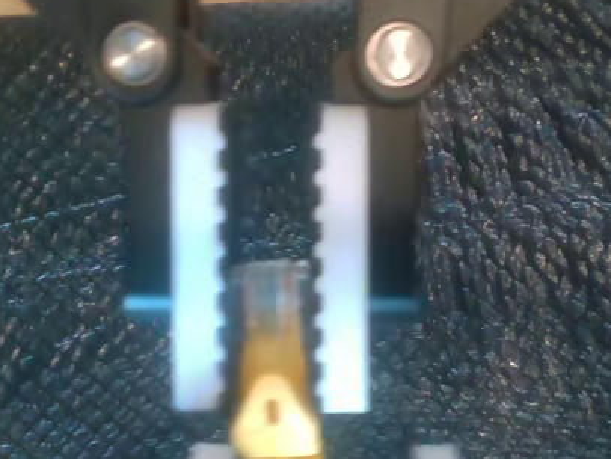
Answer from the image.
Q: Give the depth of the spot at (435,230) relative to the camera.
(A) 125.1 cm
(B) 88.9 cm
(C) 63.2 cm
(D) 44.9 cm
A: D
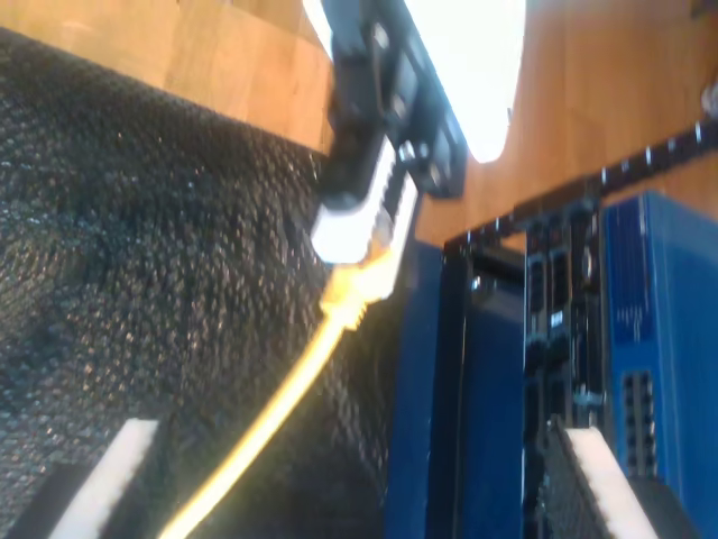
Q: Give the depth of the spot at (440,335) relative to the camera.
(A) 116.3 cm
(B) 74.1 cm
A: B
